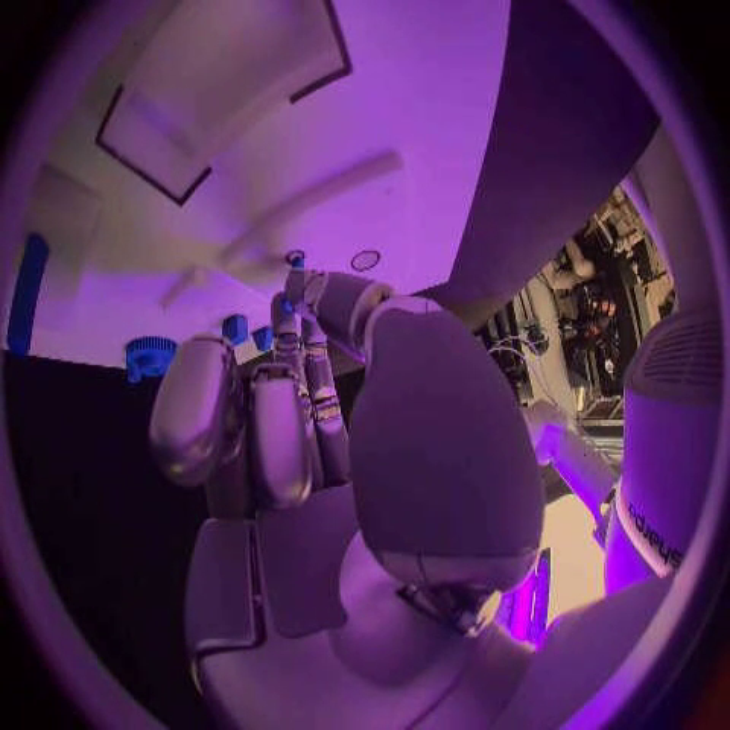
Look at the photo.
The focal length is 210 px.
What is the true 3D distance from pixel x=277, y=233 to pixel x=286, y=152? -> It's about 3.6 cm.
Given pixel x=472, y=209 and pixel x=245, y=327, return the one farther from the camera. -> The farther one is pixel x=245, y=327.
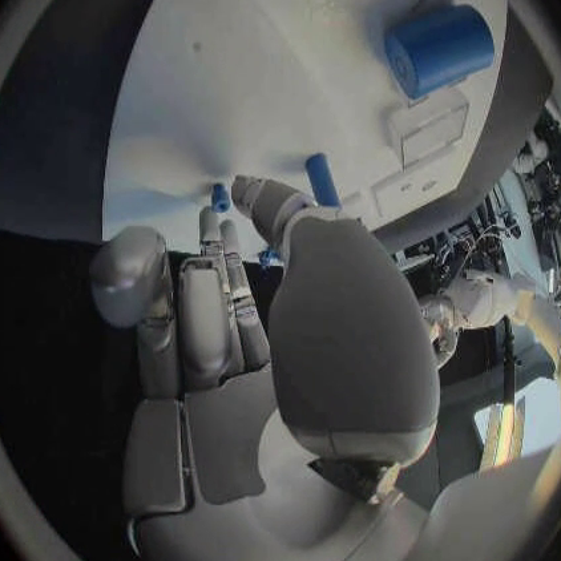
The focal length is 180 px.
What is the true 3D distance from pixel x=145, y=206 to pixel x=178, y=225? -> It's about 4.1 cm.
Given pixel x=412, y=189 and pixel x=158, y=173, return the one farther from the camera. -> The farther one is pixel x=412, y=189.
